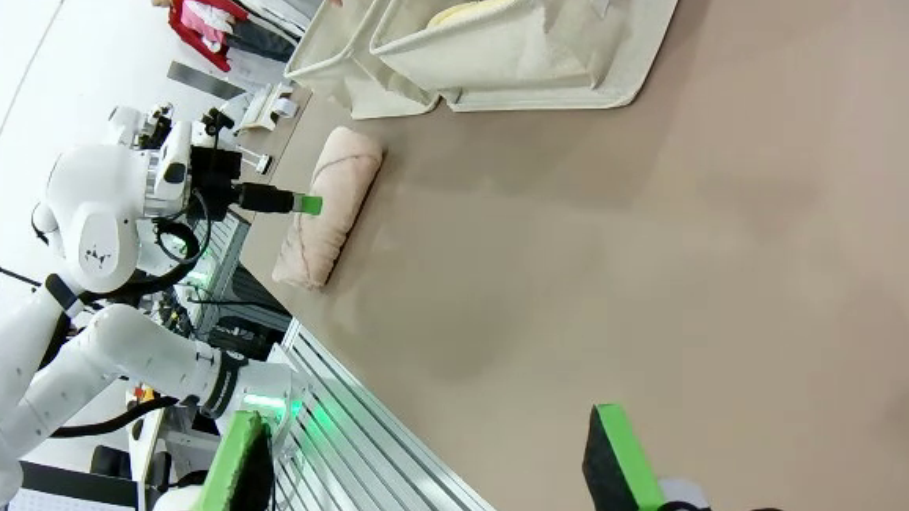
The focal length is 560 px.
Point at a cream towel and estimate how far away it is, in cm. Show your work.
Location: (348, 162)
Edges: (293, 283), (362, 133)
Size in the image = sqrt((362 - 293)**2 + (283 - 133)**2) = 165 px
True size ~ 21.2 cm
Distance = focal length * true size / size in the image = 560 * 21.2 / 165 = 72.0 cm
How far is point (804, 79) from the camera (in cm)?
28.7
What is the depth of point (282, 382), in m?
1.04
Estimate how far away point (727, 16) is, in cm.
35.1
